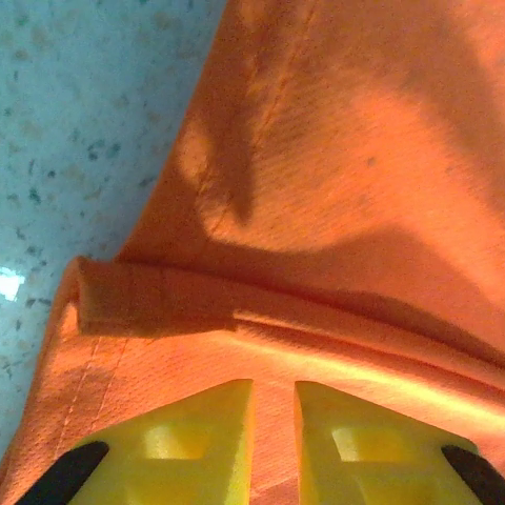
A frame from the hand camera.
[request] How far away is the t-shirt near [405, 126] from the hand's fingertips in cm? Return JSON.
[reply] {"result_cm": 7.1}
